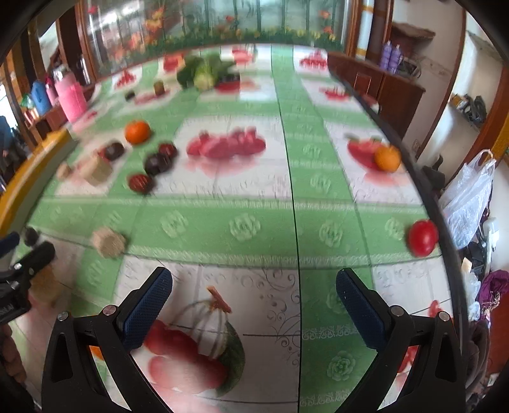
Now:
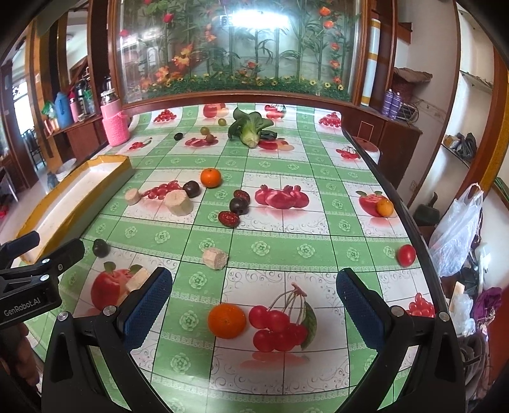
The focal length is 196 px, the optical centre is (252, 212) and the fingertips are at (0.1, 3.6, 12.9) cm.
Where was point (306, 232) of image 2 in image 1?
[251, 195]
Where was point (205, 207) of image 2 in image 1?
[124, 172]
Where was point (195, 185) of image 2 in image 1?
[117, 145]
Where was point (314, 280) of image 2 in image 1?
[249, 284]
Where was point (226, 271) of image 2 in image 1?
[123, 260]
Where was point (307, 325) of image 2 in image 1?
[227, 361]
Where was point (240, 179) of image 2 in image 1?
[175, 129]
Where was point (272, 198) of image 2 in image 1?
[211, 148]
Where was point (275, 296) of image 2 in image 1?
[179, 306]
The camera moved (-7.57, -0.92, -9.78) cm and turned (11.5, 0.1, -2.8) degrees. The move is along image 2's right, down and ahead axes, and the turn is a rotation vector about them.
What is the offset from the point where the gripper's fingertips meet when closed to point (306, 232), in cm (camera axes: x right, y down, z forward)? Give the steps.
Same point in image 1: (251, 195)
Lens distortion: small
With the camera's turn undone = (251, 195) rotated by (-11.5, -0.1, 2.8) degrees = (251, 234)
Shift in x = 251 - 306 = -55 px
Pixels from centre = 251 - 252 = -1 px
Depth = (focal length · move right - pixels from centre · move ahead) / shift = (196 · (-7.57) - (-1) · (-9.78)) / (-55) = (-1483.72 - 9.78) / (-55) = -1493.5 / (-55) = 27.2 cm
Right of the camera ≈ 7.6 cm
Down from the camera ≈ 2.9 cm
From the fingertips = (right, down, depth) - fingertips = (7.6, 2.9, 27.2) - (0.1, 3.6, 12.9) = (7.5, -0.7, 14.3) cm
Is that point where the fingertips would close? no
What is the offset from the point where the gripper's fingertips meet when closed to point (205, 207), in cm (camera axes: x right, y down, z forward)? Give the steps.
Same point in image 1: (124, 172)
Lens distortion: too large to triangulate
Depth ≈ 29.1 cm
Right of the camera ≈ -7.3 cm
Down from the camera ≈ -0.6 cm
From the fingertips = (right, down, depth) - fingertips = (-7.3, -0.6, 29.1) - (0.1, 3.6, 12.9) = (-7.4, -4.2, 16.2) cm
Is that point where the fingertips would close? no
